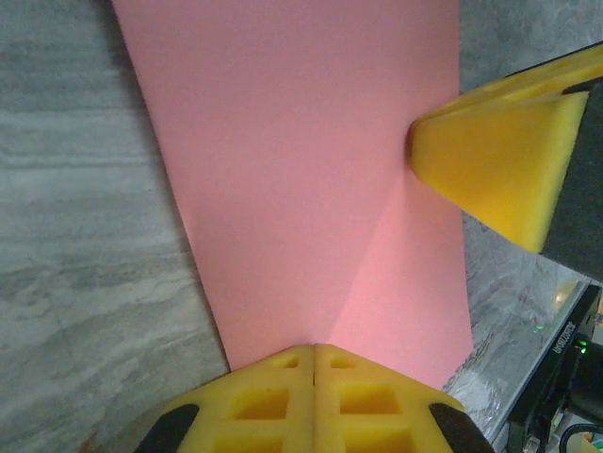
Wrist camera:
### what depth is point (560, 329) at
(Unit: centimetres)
32

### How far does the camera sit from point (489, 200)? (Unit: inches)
3

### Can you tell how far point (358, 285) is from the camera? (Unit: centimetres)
10

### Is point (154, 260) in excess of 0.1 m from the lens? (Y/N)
N

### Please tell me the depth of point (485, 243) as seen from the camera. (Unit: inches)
6

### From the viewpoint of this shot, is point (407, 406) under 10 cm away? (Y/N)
Y

